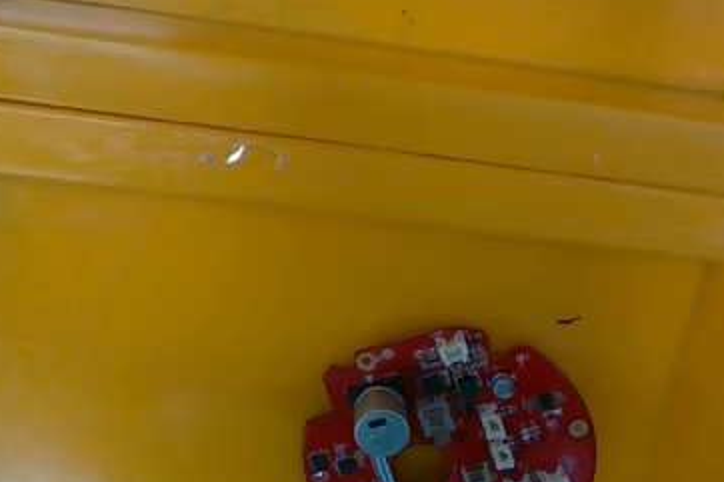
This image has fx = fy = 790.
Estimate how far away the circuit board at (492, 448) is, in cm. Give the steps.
Real span ≈ 9.1 cm
Opposite edges: (304, 465), (595, 440)
Span in pixels = √((595 − 304)² + (465 − 440)²) = 292 px
Depth = focal length × real span ÷ span in pixels = 790 × 9.1 ÷ 292 = 24.6 cm
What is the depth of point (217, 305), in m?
0.241
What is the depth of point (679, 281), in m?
0.248
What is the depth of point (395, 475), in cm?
25.6
